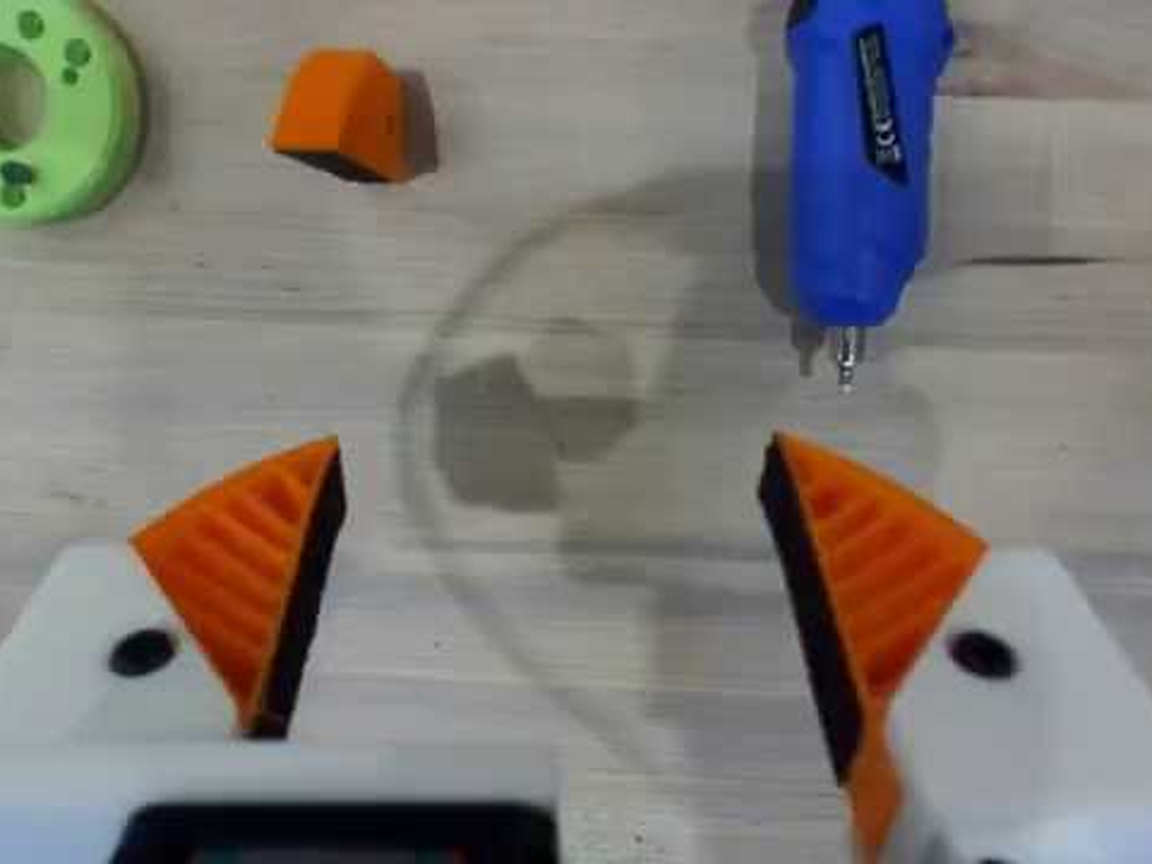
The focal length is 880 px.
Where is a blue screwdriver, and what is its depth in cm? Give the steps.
Position in the image: (865, 145)
Edge pixels: (790, 192), (927, 192)
Size in pixels = 927 − 790 = 137 px
Physical size ≈ 4.4 cm
Distance from the camera = focal length × physical size ÷ size in pixels = 880 × 4.4 ÷ 137 = 28.3 cm
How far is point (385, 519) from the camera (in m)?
0.36
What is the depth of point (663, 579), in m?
0.36
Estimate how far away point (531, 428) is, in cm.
34.9
